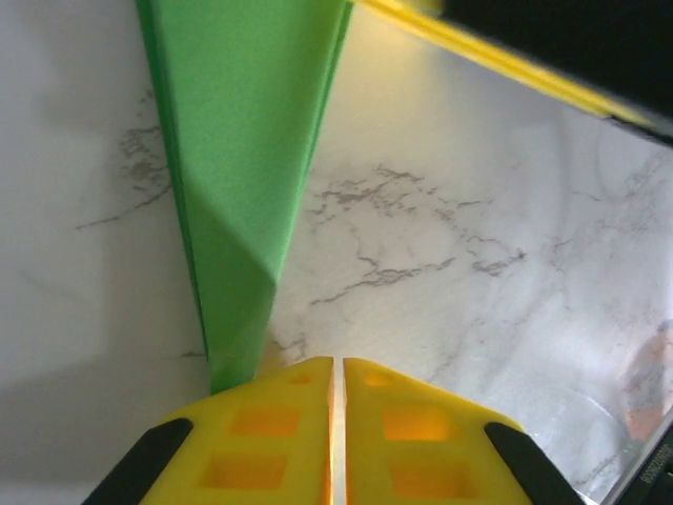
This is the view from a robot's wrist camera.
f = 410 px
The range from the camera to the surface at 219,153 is 6.9 cm.
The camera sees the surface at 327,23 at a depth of 7.6 cm.
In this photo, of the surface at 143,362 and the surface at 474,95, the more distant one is the surface at 474,95.
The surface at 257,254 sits 7.8 cm from the camera.
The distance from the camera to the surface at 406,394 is 7.3 cm.
